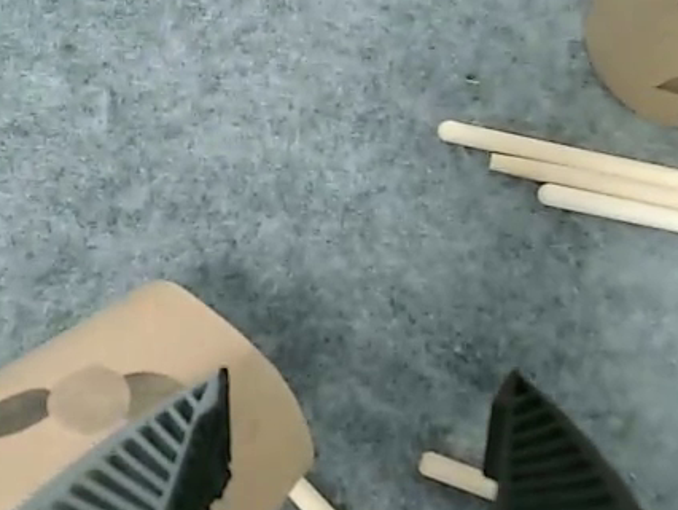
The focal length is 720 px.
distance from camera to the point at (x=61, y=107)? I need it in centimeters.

18.0 centimeters

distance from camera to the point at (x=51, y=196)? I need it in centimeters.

17.5 centimeters

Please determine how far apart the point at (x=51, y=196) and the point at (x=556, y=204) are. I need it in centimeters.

12.5 centimeters

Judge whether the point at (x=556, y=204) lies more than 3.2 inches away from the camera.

yep

